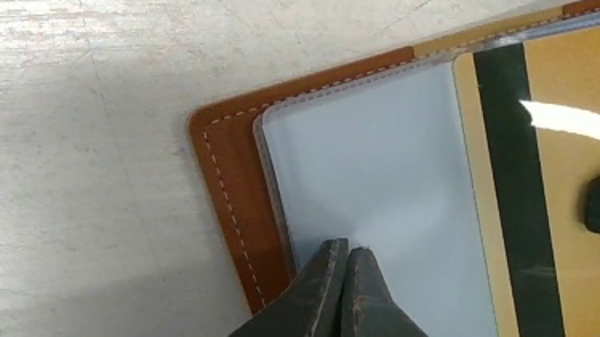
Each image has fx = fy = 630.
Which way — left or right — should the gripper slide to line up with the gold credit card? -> right
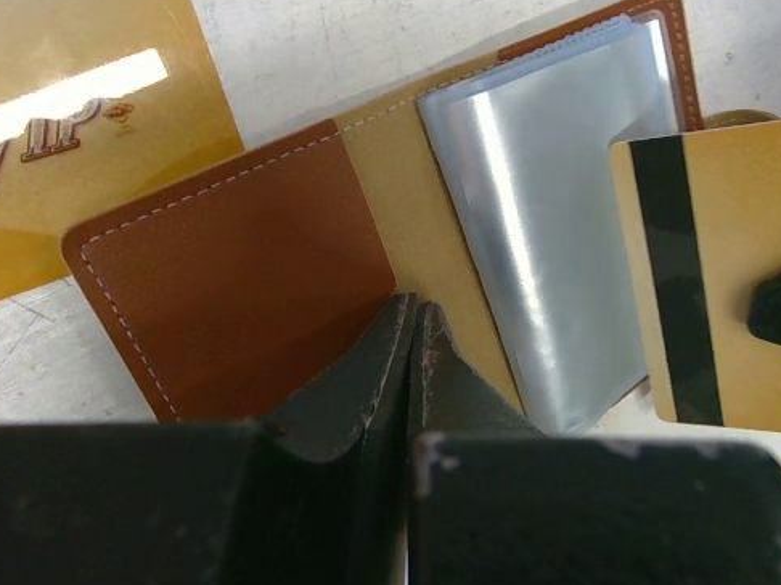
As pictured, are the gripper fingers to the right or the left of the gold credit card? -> left
